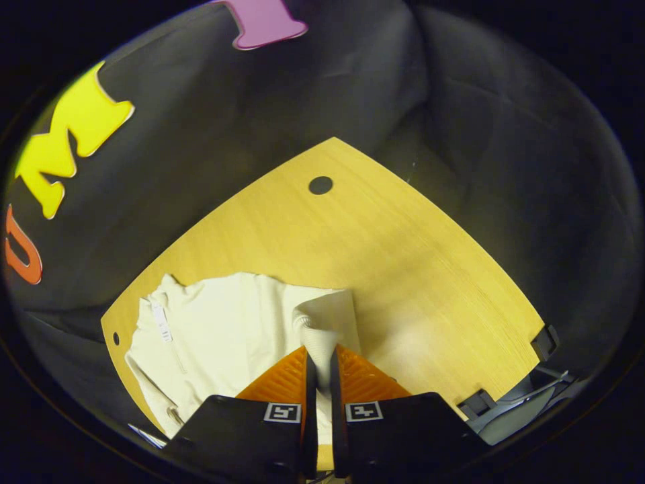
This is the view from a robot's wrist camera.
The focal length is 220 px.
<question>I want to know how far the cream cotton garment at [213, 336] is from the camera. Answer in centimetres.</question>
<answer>The cream cotton garment at [213, 336] sits about 33.7 centimetres away.</answer>
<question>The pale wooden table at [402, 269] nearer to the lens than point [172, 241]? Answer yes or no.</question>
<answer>yes</answer>
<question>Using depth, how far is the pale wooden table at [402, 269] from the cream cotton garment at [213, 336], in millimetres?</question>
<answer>374 millimetres or so.</answer>
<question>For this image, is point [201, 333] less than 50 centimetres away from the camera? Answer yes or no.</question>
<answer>yes</answer>
